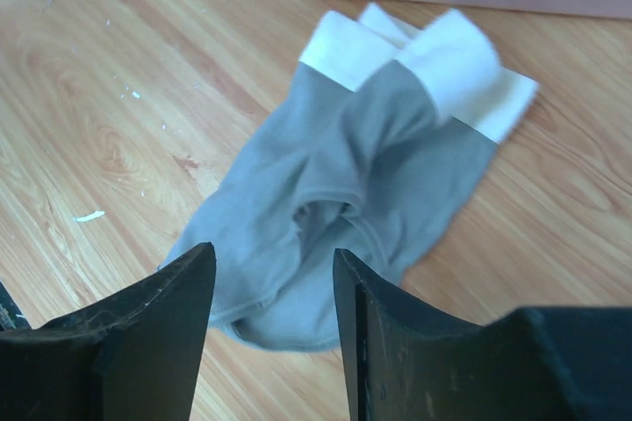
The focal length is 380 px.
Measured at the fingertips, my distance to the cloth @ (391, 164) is one hundred thirteen millimetres.
